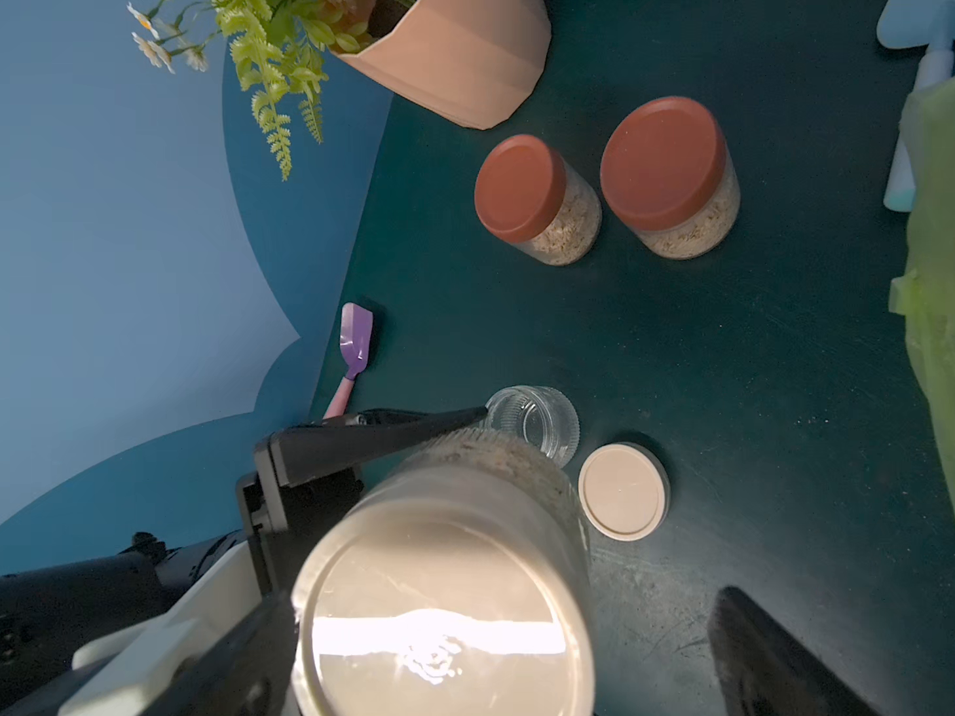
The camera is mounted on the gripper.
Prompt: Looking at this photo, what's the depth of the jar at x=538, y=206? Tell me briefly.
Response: The depth of the jar at x=538, y=206 is 356 mm.

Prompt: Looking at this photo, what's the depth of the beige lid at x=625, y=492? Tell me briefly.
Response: The depth of the beige lid at x=625, y=492 is 393 mm.

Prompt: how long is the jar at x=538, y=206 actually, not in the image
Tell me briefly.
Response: The object referred to as the jar at x=538, y=206 is roughly 122 mm long.

